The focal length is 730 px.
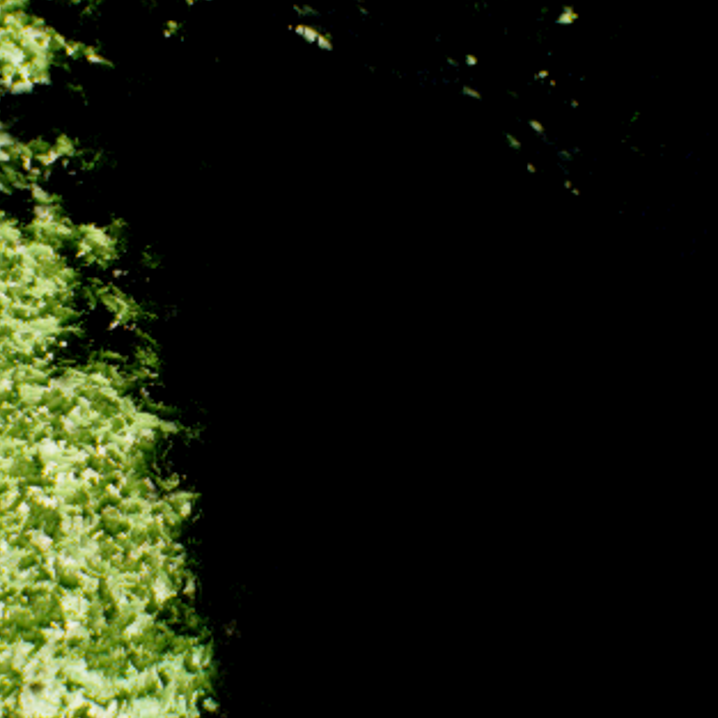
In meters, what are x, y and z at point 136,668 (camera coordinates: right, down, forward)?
(-0.79, 1.06, 2.51)

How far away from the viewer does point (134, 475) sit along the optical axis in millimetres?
2963

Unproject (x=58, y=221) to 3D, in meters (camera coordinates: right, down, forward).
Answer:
(-1.67, -0.76, 3.83)

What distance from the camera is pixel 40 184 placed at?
402cm

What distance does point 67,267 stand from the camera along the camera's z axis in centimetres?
367

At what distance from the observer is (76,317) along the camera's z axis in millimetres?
3445

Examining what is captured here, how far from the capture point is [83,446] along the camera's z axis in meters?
2.99

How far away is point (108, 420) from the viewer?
309cm

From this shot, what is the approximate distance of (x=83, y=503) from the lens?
2.78 meters

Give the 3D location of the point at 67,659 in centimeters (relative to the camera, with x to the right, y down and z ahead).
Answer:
(-100, 100, 242)

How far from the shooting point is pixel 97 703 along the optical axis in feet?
7.85

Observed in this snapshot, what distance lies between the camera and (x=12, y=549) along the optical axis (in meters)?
2.58
